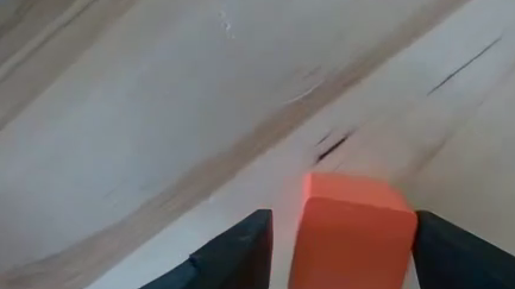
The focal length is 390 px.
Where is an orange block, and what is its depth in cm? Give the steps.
Location: (357, 226)
Opposite edges: (299, 234), (409, 252)
Size in the image = √((409 − 299)² + (252 − 234)²) = 111 px
True size ≈ 2.9 cm
Distance = focal length × true size / size in the image = 390 × 2.9 / 111 = 10.2 cm
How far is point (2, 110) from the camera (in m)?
0.127
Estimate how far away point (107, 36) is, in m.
0.123
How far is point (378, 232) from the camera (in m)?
0.099
